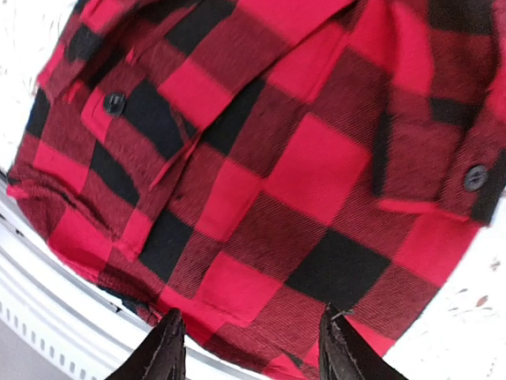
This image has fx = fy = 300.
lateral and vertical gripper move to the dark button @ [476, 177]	103 mm to the right, 36 mm up
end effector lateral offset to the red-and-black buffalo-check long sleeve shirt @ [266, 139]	7 mm to the right
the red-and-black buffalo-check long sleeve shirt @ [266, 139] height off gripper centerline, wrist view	41 mm up
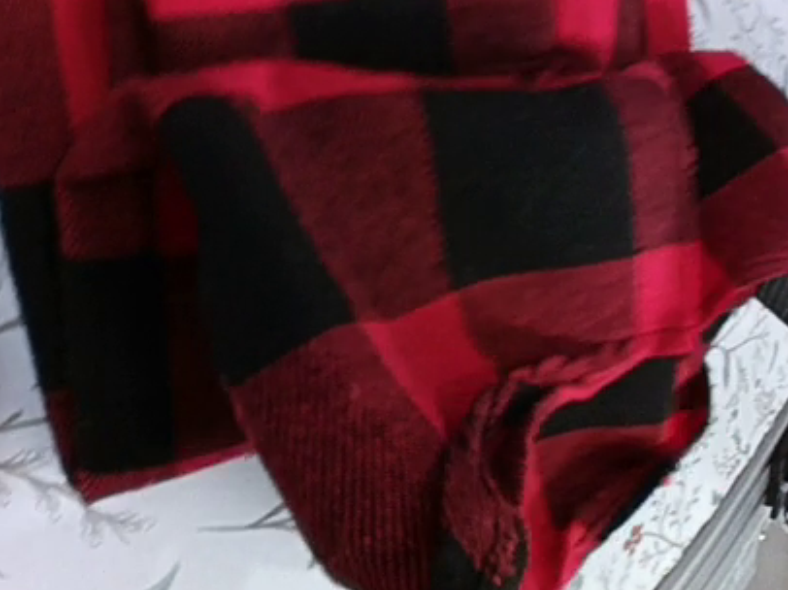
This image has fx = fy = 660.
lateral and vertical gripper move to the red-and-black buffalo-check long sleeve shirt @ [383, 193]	10 mm to the left, 43 mm up
